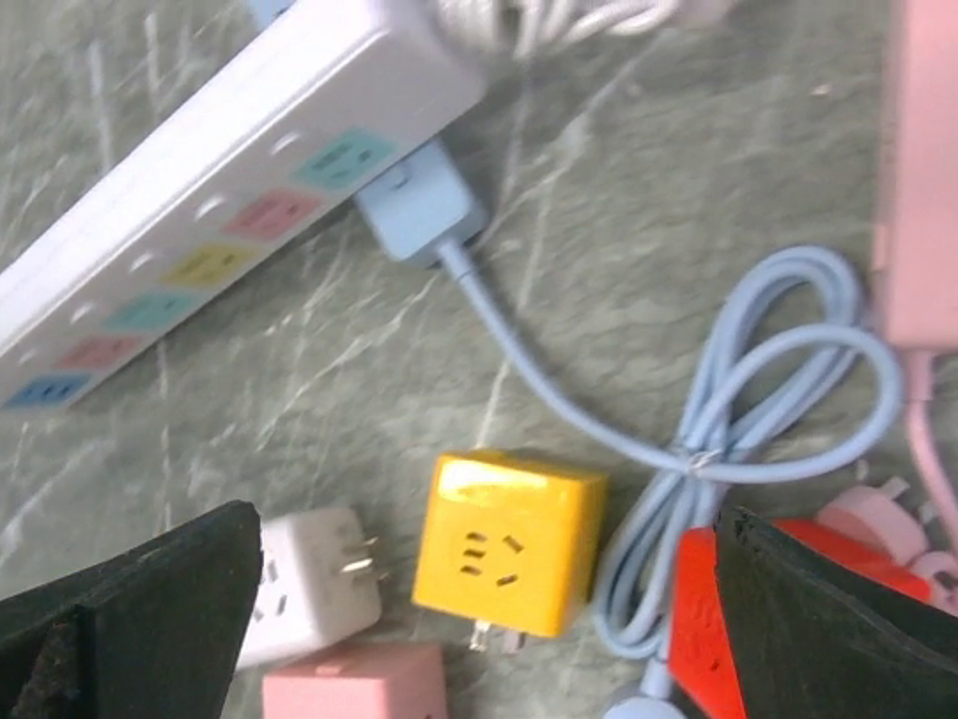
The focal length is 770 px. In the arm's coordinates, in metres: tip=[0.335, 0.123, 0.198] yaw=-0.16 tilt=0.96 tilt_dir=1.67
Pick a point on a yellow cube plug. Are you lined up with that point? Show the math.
Yellow cube plug: at (512, 505)
Going straight down, the gripper lands at: (646, 486)
Offset right in the picture ~ -0.041 m
Offset up in the picture ~ -0.007 m
Picture right, in the arm's axes = (cos(yaw), sin(yaw)) = (cos(-0.16), sin(-0.16)) = (0.987, -0.159)
Picture up, in the arm's axes = (-sin(yaw), cos(yaw)) = (0.159, 0.987)
Move = offset right * picture right + offset up * picture up = -0.041 * (0.987, -0.159) + (-0.007) * (0.159, 0.987) = (-0.042, 0.000) m
Goal = tip + move = (0.335, 0.123) + (-0.042, 0.000) = (0.293, 0.123) m
Distance to move = sqrt((-0.042)**2 + 0.000**2) = 0.042 m
Lined up (within 0.02 m)? 0.042 >= 0.02, so no
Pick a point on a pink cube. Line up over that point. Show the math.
Pink cube: at (356, 700)
Going straight down, the gripper lands at: (646, 486)
Offset right in the picture ~ -0.106 m
Offset up in the picture ~ -0.084 m
Picture right, in the arm's axes = (cos(yaw), sin(yaw)) = (cos(-0.16), sin(-0.16)) = (0.987, -0.159)
Picture up, in the arm's axes = (-sin(yaw), cos(yaw)) = (0.159, 0.987)
Move = offset right * picture right + offset up * picture up = -0.106 * (0.987, -0.159) + (-0.084) * (0.159, 0.987) = (-0.118, -0.066) m
Goal = tip + move = (0.335, 0.123) + (-0.118, -0.066) = (0.217, 0.057) m
Distance to move = sqrt((-0.118)**2 + (-0.066)**2) = 0.135 m
Lined up before moving (within 0.02 m)? 0.135 >= 0.02, so no
